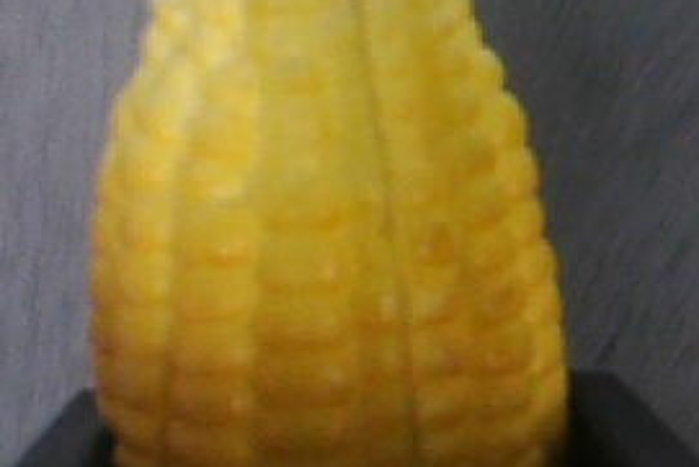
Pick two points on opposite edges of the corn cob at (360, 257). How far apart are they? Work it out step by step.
Physical span ≈ 3.7 cm
Edge pixels: (97, 264), (551, 252)
Span in pixels = √((551 − 97)² + (264 − 252)²) = 454 px
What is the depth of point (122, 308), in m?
0.102
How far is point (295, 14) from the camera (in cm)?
9.6
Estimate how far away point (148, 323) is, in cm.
10.0
